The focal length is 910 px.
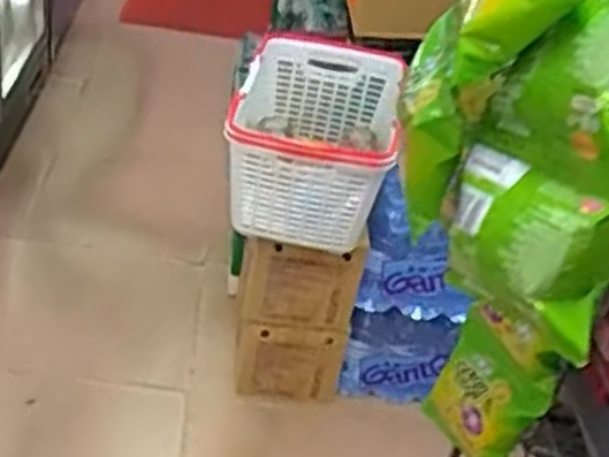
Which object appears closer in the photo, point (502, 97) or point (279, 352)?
point (502, 97)

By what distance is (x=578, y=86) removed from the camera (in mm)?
575

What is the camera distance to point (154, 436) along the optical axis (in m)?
1.842

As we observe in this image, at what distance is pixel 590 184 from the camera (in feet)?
1.906

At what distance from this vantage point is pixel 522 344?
783 mm

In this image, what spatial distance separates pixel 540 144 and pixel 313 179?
3.551 feet

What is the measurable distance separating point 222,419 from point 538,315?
1.394 meters

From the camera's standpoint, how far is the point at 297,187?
66.81 inches

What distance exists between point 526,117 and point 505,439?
0.353m

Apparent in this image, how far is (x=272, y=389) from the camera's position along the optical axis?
1.974 m

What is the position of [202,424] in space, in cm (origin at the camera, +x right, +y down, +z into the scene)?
(-21.5, 41.3, 189.2)

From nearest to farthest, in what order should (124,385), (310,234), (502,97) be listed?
(502,97) → (310,234) → (124,385)

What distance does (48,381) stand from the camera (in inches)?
75.45

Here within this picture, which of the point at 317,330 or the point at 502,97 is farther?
the point at 317,330

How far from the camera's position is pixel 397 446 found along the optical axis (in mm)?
1843

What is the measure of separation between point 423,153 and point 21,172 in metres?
2.066

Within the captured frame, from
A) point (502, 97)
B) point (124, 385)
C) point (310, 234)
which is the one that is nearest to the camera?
point (502, 97)

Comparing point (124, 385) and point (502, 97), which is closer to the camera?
point (502, 97)

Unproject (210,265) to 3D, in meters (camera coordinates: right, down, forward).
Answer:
(-0.243, 0.095, 2.331)

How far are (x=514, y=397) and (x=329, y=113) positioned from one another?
1233 mm

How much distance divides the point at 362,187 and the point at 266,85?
40.9 cm

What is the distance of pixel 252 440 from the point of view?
1.880 metres

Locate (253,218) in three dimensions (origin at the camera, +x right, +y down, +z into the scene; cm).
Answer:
(-9.8, -1.9, 175.0)
